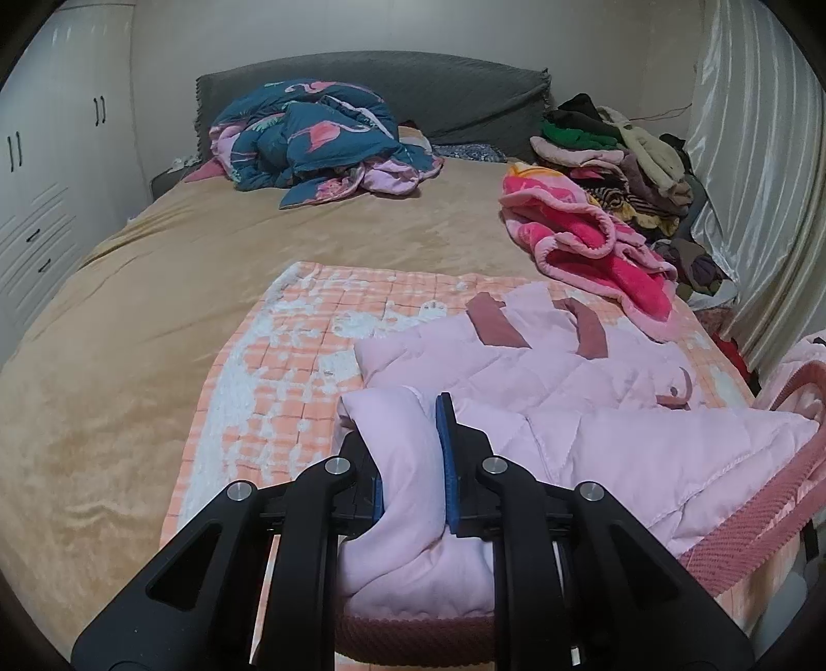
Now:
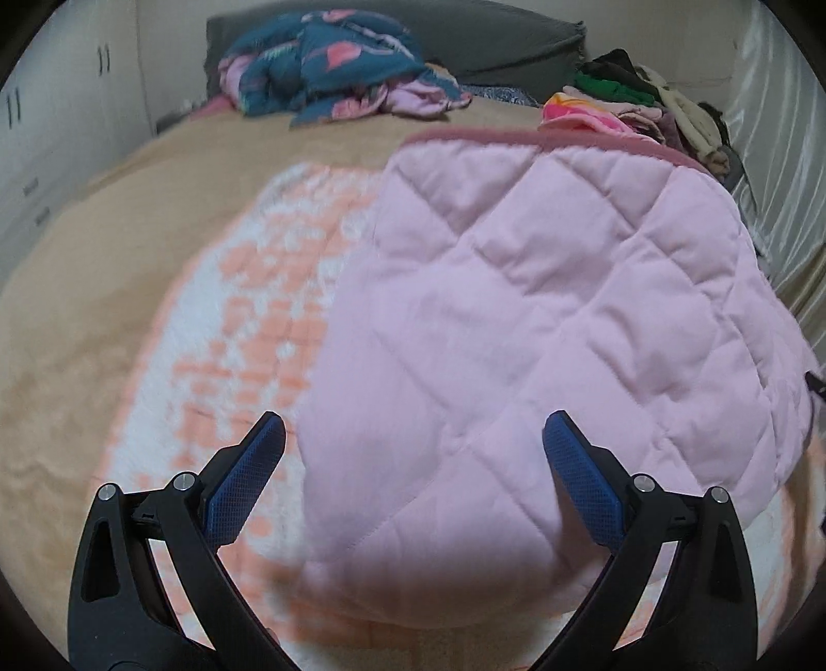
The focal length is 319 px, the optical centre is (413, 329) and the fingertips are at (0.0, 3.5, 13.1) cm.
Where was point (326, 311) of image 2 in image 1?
[328, 396]
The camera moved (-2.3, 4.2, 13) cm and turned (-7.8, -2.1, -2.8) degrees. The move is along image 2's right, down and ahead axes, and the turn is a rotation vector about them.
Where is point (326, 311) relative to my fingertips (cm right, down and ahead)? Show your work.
In image 1: (328, 396)
Lens distortion: too large to triangulate
Estimated depth ≈ 25.8 cm
Right of the camera ≈ -7.3 cm
Down from the camera ≈ -1.5 cm
From the fingertips = (right, down, depth) − fingertips = (-7.3, -1.5, 25.8) − (0.0, 3.5, 13.1) = (-7.3, -5.0, 12.7) cm
If I closed now, would that point be between the fingertips? no
